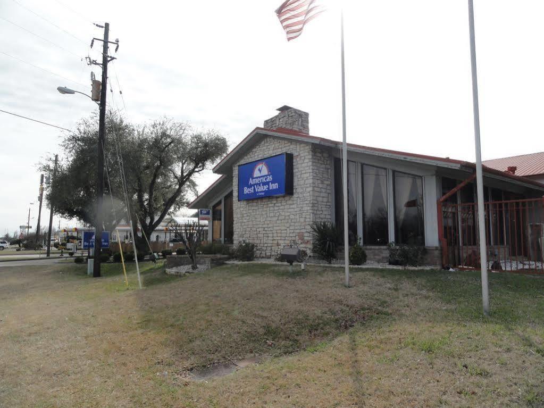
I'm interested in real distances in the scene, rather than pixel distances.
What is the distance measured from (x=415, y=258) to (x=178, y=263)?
9319mm

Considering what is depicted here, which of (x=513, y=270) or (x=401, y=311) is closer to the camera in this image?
(x=401, y=311)

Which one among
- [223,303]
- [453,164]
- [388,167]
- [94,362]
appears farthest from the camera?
[388,167]

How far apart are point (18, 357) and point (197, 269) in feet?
26.0

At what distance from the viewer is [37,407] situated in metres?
3.72

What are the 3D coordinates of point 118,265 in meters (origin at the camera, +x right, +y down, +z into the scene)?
(-8.45, 3.36, 19.56)

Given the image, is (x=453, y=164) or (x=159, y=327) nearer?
(x=159, y=327)

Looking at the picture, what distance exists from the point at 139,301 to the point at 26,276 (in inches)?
403

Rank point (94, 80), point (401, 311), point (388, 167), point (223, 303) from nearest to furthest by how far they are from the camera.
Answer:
point (401, 311)
point (223, 303)
point (388, 167)
point (94, 80)

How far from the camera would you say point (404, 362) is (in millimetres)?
4168

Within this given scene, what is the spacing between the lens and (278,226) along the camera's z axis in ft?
45.4

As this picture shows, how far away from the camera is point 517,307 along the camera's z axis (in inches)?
230

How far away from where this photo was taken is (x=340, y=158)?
13.2 metres

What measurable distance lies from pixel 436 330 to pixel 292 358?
207 cm

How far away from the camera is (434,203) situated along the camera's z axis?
1023 centimetres

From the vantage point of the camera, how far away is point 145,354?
5.21m

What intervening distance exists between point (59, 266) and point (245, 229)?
37.3 feet

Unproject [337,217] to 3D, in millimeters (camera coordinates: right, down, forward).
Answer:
(2460, 496, 13273)

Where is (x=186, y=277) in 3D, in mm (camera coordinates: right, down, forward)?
(-2780, 2398, 11625)

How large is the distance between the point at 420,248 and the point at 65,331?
8824 millimetres

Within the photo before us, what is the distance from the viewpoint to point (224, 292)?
27.1 feet

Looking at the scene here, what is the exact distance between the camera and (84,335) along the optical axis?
6.20 metres

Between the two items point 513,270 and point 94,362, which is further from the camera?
point 513,270
